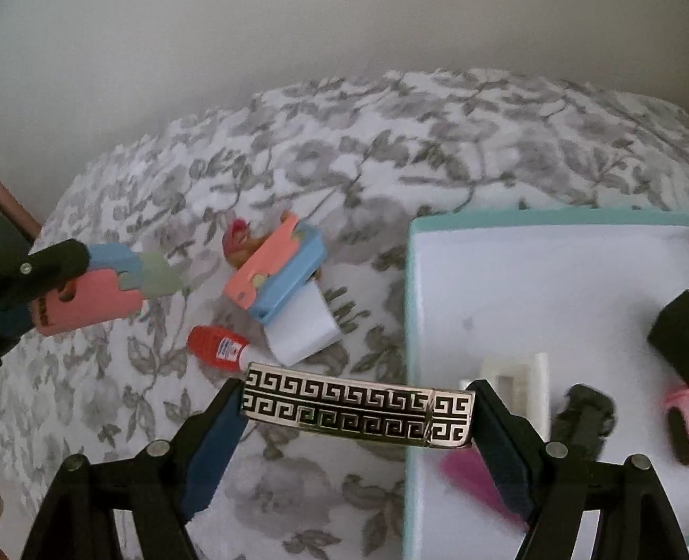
depth from camera for the spot at (369,233)
In metres, please.
Answer: 0.245 m
Which one is more distant from the lens: the spot at (234,325) or the spot at (269,293)?
Answer: the spot at (234,325)
what is distance of the spot at (473,70) to the camera
In metres, please.
Answer: 0.343 m
Give me the range from the camera to the spot at (187,332). In metres, please.
Answer: 0.244 m
